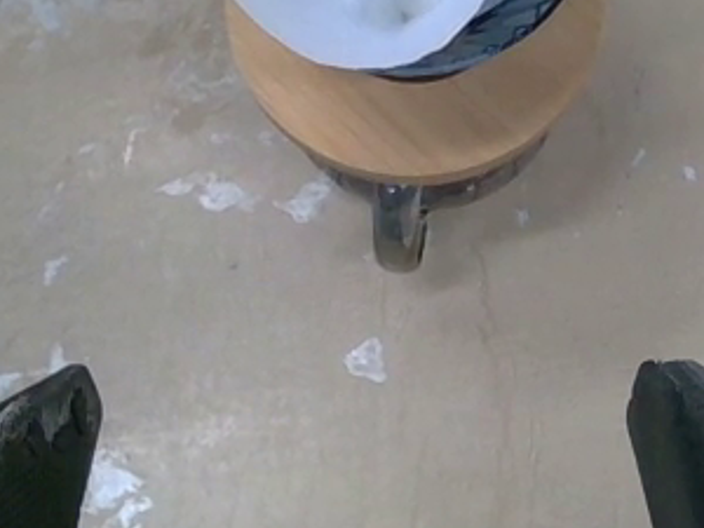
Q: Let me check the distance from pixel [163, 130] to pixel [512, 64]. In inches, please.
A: 7.0 in
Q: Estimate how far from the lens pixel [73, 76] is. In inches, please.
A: 17.2 in
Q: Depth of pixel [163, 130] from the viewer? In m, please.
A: 0.428 m
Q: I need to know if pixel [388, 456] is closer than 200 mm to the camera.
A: no
